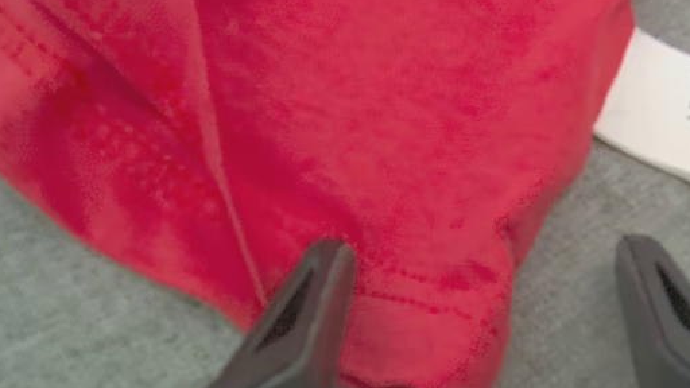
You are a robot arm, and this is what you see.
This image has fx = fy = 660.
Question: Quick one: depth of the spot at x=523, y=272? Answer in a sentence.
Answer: The distance from the camera to the spot at x=523, y=272 is 10.0 cm.

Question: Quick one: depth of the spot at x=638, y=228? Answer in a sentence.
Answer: The distance from the camera to the spot at x=638, y=228 is 10.1 cm.

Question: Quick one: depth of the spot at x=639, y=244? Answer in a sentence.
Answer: The distance from the camera to the spot at x=639, y=244 is 9.2 cm.

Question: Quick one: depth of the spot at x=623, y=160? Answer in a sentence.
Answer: The distance from the camera to the spot at x=623, y=160 is 10.7 cm.

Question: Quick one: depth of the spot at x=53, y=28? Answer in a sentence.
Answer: The distance from the camera to the spot at x=53, y=28 is 11.2 cm.

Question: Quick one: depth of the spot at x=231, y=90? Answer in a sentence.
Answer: The distance from the camera to the spot at x=231, y=90 is 11.3 cm.

